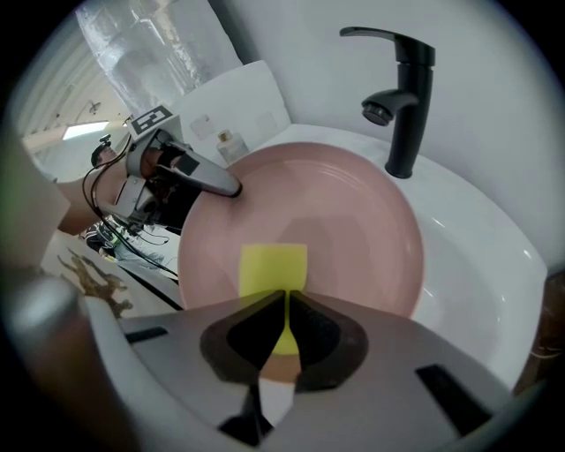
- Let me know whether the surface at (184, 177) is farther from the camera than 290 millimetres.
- no
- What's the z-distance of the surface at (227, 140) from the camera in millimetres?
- 266 millimetres
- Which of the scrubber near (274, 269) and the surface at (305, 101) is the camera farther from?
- the surface at (305, 101)
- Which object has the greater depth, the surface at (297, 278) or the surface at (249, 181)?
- the surface at (249, 181)
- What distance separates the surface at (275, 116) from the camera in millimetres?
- 349 millimetres
